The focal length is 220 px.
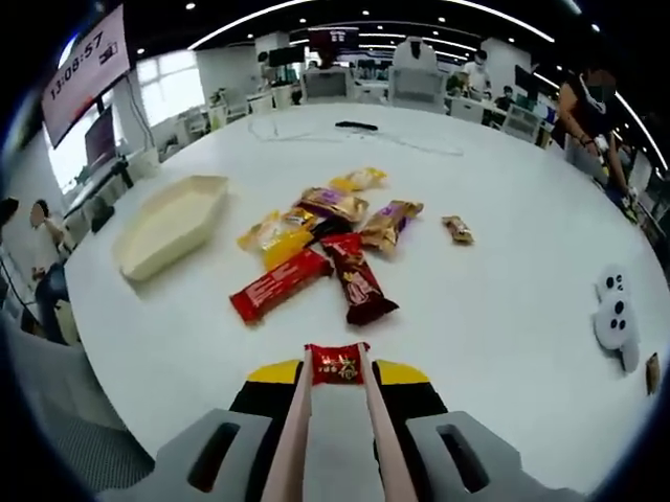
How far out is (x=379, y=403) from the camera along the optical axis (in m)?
0.066

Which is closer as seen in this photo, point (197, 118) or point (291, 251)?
point (291, 251)

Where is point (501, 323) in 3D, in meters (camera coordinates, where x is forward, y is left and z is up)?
(0.144, -0.137, -0.054)

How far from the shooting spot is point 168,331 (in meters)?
0.153

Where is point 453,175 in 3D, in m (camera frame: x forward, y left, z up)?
(0.316, -0.192, 0.141)

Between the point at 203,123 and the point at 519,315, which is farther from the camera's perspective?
the point at 203,123

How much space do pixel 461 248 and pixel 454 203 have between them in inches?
3.43

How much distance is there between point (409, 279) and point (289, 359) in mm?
116

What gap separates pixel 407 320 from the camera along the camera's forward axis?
0.516ft

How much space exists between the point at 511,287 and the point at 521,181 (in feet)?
1.061

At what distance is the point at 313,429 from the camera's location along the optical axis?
0.108 meters

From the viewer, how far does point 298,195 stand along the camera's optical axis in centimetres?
28.2

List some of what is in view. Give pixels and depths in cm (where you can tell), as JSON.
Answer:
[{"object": "dark red bar", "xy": [359, 290], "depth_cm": 16.2}, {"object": "cable", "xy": [361, 128]}, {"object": "white table", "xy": [504, 314], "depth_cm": 15.0}, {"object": "cream hexagonal tray", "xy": [168, 225], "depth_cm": 25.9}, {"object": "small red wrapped candy", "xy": [336, 364], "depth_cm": 13.1}, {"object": "small brown candy", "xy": [455, 228], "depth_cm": 21.4}]

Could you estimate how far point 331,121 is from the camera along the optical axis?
570mm

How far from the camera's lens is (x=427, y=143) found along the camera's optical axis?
42.1cm

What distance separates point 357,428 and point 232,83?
6275 millimetres

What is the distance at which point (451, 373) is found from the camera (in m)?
0.125

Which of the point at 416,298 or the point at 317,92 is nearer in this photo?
the point at 416,298
